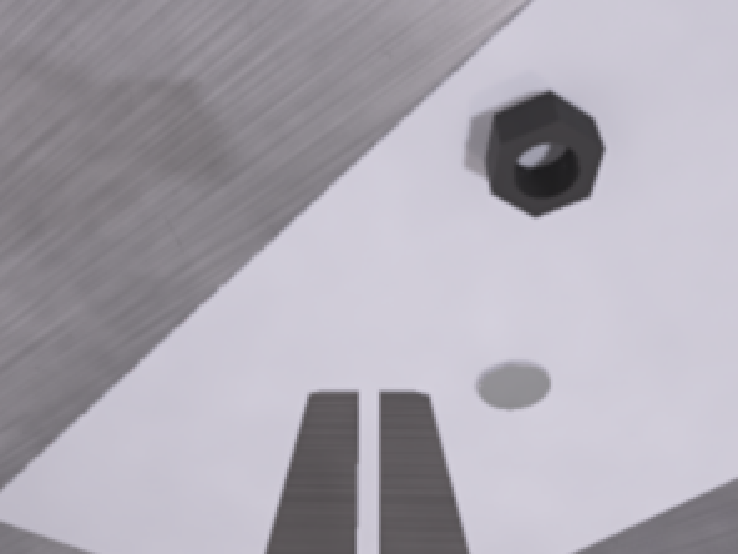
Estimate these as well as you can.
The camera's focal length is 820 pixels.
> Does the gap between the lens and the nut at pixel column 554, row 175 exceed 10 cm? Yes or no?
Yes
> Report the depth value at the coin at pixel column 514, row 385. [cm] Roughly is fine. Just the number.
28
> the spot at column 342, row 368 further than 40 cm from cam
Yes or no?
No
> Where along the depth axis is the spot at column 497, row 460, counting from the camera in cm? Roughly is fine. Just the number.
31
